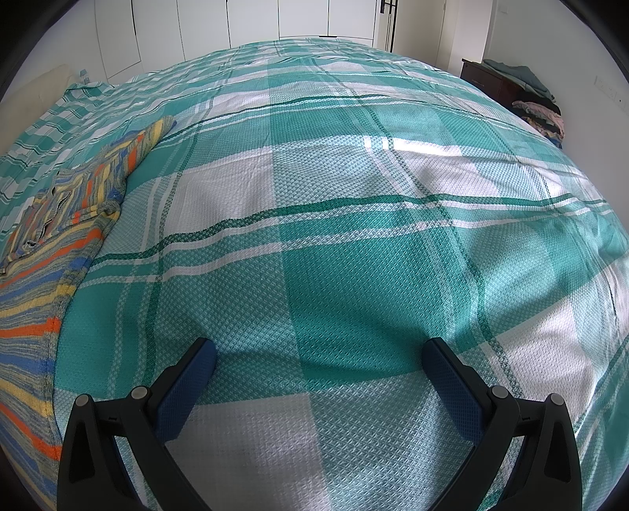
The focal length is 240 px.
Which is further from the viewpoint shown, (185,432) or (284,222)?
(284,222)

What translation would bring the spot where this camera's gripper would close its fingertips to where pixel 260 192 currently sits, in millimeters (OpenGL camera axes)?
(-35, 83, -6)

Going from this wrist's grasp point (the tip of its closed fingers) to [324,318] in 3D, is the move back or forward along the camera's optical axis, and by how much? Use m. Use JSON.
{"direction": "back", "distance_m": 0.035}

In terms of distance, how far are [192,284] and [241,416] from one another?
0.06 m

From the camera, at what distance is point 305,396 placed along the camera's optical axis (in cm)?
7.8

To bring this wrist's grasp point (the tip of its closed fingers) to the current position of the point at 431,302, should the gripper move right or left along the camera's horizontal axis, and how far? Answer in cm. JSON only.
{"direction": "right", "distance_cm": 4.8}

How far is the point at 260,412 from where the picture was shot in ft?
0.24

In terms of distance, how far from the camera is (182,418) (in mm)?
60

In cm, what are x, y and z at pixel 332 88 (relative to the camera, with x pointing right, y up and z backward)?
(1.8, 22.6, -23.8)

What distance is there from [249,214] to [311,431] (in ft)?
0.35

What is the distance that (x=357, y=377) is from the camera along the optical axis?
0.08 meters

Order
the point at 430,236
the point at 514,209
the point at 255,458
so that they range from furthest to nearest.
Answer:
the point at 514,209 → the point at 430,236 → the point at 255,458

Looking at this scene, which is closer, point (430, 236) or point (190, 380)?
point (190, 380)

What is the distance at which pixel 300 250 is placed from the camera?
4.35 inches

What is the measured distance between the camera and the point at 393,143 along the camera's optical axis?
0.550 ft

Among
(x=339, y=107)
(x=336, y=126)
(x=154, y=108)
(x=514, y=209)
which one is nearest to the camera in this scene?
(x=514, y=209)

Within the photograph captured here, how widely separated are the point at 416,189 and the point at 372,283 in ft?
0.25

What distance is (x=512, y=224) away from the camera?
0.413ft

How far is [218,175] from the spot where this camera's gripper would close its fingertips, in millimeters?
128

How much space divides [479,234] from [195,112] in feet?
1.08

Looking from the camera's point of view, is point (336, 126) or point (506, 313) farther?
point (336, 126)

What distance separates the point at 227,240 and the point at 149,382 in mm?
79

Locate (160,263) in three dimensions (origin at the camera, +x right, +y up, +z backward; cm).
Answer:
(-8.7, 0.4, -11.2)

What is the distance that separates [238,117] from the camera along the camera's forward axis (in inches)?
8.01

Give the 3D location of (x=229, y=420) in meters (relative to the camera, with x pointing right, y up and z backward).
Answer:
(-0.033, -0.055, -0.072)

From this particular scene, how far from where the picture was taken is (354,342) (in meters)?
0.09

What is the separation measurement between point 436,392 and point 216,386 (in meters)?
0.08
